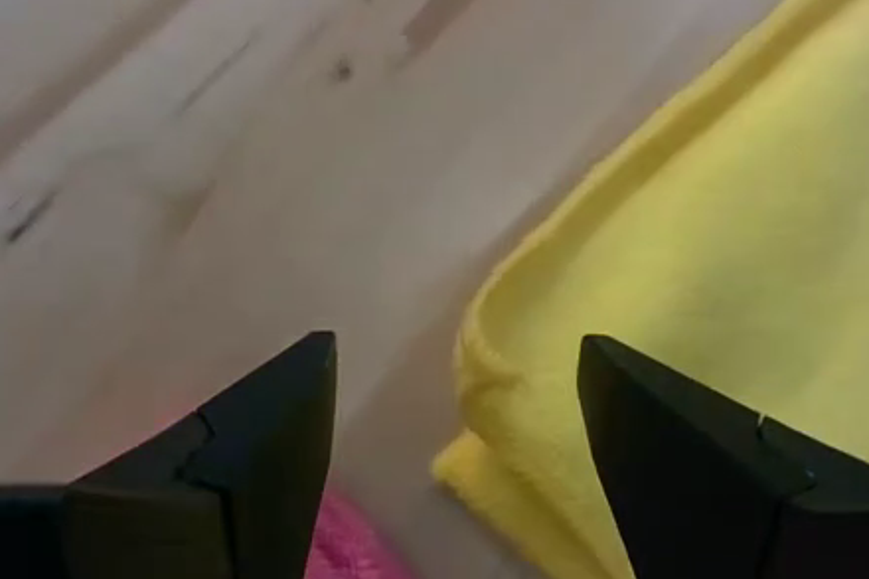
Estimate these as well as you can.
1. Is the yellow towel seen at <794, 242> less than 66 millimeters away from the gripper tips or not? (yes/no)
No
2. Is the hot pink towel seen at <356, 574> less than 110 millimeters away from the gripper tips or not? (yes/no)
Yes
